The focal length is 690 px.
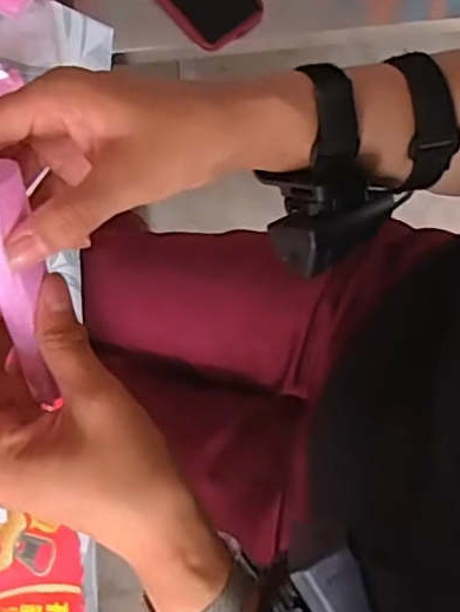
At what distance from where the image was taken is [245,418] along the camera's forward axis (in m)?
0.590

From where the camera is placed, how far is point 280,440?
22.81 inches

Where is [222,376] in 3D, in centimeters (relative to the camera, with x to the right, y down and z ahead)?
(-0.8, 6.2, 63.5)

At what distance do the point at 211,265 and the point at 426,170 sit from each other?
256mm

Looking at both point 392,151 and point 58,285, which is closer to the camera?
point 58,285

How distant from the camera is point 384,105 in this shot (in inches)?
14.17

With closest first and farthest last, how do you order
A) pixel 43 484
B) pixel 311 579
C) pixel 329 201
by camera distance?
pixel 43 484 → pixel 311 579 → pixel 329 201

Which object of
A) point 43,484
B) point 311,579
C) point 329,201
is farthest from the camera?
point 329,201

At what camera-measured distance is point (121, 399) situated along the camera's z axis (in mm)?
301

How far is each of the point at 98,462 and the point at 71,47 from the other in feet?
1.744

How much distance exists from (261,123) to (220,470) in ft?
1.050

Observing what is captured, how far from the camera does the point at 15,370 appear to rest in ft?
1.124

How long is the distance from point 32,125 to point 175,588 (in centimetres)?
21.0

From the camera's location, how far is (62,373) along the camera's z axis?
0.995ft

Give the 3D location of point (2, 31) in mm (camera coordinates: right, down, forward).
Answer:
(-222, -269, 645)

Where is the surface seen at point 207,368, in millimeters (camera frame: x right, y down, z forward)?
(-22, 55, 634)

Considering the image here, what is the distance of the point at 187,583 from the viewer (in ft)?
0.997

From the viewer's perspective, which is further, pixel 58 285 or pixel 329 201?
pixel 329 201

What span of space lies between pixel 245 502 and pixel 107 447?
0.276 metres

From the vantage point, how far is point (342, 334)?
56.6cm

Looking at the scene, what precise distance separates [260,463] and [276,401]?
0.202 feet

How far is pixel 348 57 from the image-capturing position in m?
0.756

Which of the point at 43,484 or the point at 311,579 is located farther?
the point at 311,579
